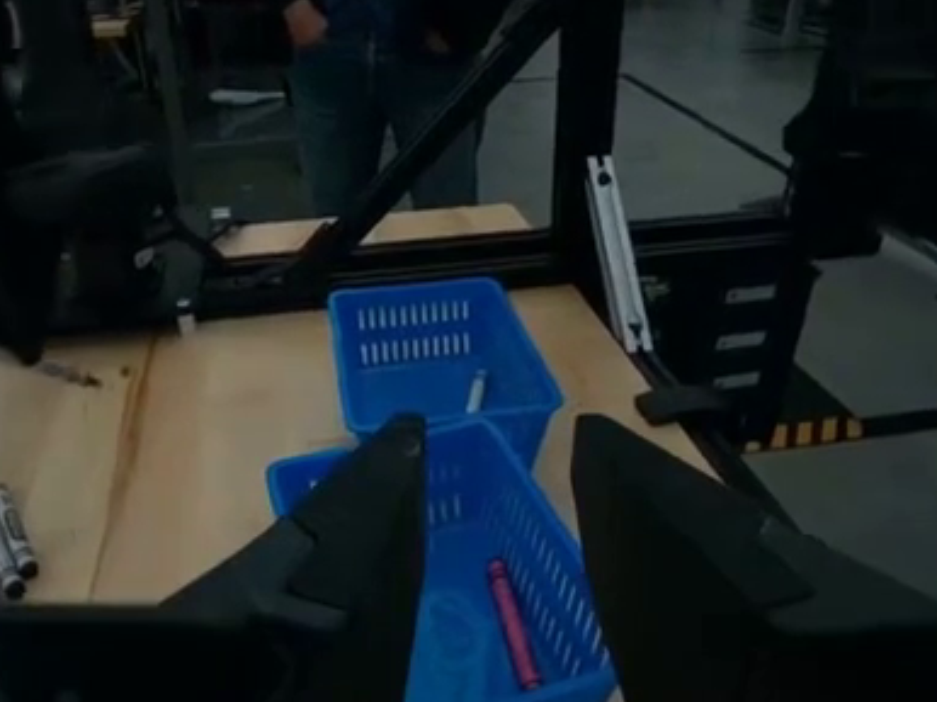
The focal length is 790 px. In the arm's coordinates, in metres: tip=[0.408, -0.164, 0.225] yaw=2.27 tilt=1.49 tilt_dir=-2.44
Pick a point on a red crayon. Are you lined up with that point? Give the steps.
Red crayon: at (513, 627)
Where the gripper would land if lowered vertically: below the picture
Offset right in the picture ~ 0.023 m
Offset up in the picture ~ 0.164 m
Picture right, in the arm's axes = (cos(yaw), sin(yaw)) = (cos(2.27), sin(2.27)) = (-0.644, 0.765)
Picture up, in the arm's axes = (-sin(yaw), cos(yaw)) = (-0.765, -0.644)
Move = offset right * picture right + offset up * picture up = 0.023 * (-0.644, 0.765) + 0.164 * (-0.765, -0.644) = (-0.140, -0.088) m
New position = tip + move = (0.408, -0.164) + (-0.140, -0.088) = (0.268, -0.252) m
Length of the move = sqrt((-0.140)**2 + (-0.088)**2) = 0.165 m
Lined up (within 0.02 m)? 0.165 >= 0.02, so no
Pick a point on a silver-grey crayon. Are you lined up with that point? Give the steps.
Silver-grey crayon: at (6, 506)
Where the gripper would land if lowered vertically: below the picture
Offset right in the picture ~ -0.240 m
Offset up in the picture ~ 0.244 m
Picture right, in the arm's axes = (cos(yaw), sin(yaw)) = (cos(2.27), sin(2.27)) = (-0.644, 0.765)
Picture up, in the arm's axes = (-sin(yaw), cos(yaw)) = (-0.765, -0.644)
Move = offset right * picture right + offset up * picture up = -0.240 * (-0.644, 0.765) + 0.244 * (-0.765, -0.644) = (-0.032, -0.341) m
New position = tip + move = (0.408, -0.164) + (-0.032, -0.341) = (0.376, -0.505) m
Length of the move = sqrt((-0.032)**2 + (-0.341)**2) = 0.342 m
Lined up (within 0.02 m)? 0.342 >= 0.02, so no
